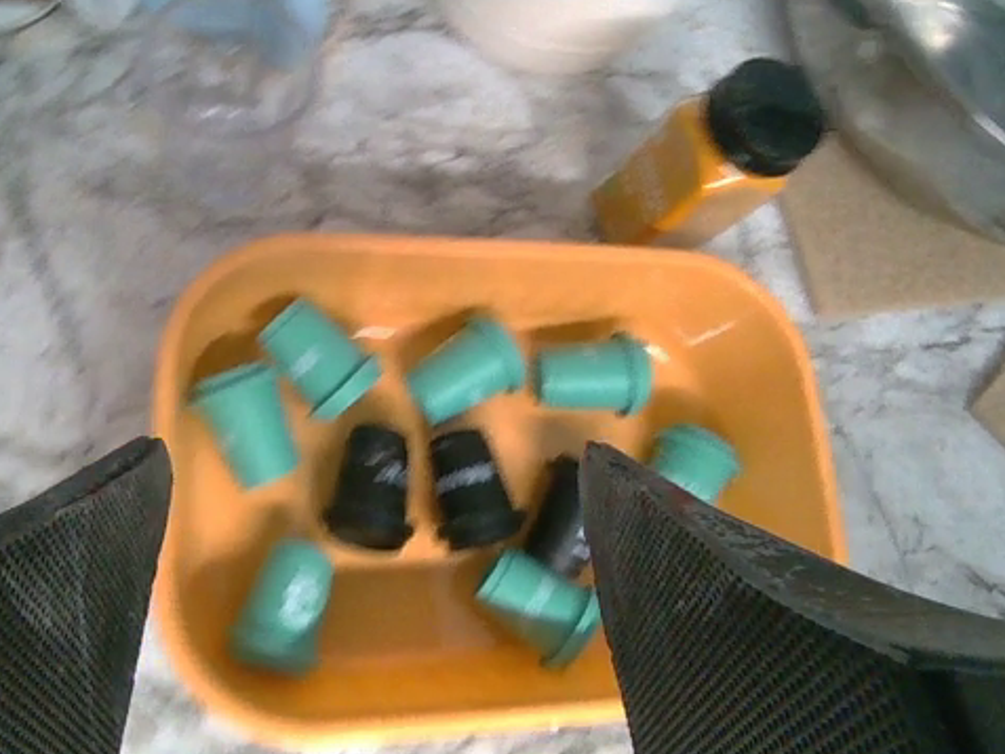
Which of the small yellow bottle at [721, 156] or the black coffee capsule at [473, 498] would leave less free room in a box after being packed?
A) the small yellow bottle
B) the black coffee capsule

A)

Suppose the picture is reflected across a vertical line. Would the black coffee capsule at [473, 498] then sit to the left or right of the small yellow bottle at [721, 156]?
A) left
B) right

B)

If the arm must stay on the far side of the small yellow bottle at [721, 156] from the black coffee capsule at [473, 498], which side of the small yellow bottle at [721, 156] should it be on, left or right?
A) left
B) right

B)

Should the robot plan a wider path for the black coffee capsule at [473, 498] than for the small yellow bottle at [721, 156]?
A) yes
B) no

B)

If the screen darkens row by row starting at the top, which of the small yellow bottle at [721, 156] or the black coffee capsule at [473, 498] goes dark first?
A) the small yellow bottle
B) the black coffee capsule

A)

